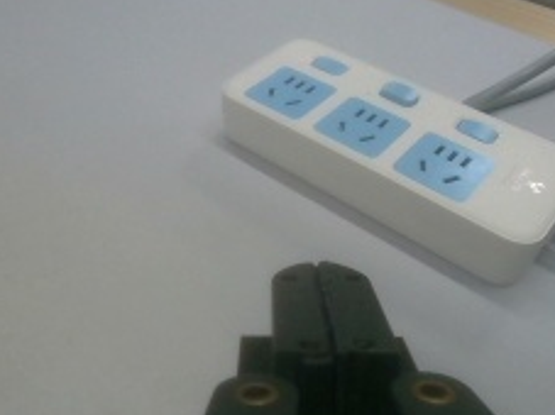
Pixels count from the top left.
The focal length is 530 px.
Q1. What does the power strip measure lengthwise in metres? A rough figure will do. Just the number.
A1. 0.16

